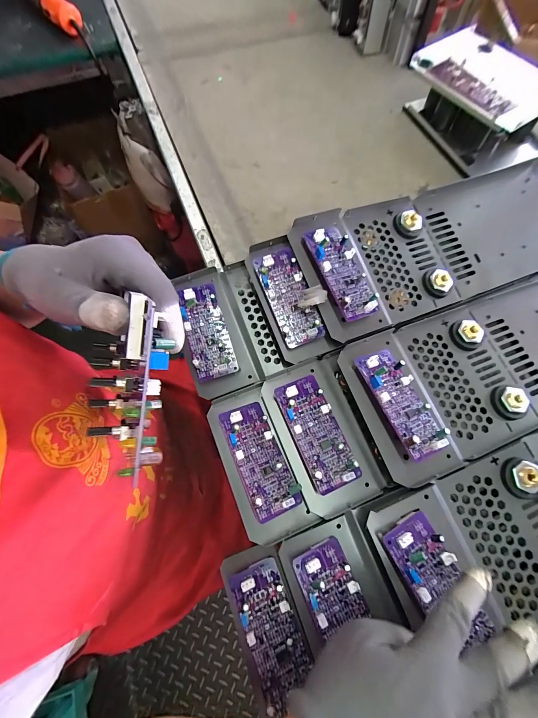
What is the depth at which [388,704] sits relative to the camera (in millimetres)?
159

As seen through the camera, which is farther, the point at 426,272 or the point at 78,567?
the point at 426,272

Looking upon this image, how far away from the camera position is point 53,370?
26.5 centimetres

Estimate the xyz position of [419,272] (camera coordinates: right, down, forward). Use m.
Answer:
(0.192, -0.108, 0.367)

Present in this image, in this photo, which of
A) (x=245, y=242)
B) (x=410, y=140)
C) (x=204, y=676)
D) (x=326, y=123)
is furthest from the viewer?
(x=326, y=123)

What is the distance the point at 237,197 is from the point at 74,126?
105.9 cm

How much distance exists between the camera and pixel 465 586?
0.196m

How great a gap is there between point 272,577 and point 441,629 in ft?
0.494

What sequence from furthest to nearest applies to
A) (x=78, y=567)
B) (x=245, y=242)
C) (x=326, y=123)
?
(x=326, y=123) > (x=245, y=242) > (x=78, y=567)

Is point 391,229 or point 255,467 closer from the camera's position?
point 255,467

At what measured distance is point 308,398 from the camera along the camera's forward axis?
311mm

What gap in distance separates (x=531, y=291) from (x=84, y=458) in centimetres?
52.6

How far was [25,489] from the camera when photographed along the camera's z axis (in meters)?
0.204

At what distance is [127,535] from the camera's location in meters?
0.274

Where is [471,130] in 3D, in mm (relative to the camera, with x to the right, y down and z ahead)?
(316, -353, 453)

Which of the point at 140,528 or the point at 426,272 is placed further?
the point at 426,272

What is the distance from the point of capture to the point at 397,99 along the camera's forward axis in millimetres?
528

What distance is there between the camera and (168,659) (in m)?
0.317

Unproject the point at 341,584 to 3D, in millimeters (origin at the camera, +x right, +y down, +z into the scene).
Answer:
(66, 202, 257)

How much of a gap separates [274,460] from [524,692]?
0.232m

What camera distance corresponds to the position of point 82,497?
9.08 inches

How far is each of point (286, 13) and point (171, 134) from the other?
1.540ft

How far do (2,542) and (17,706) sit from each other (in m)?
0.087
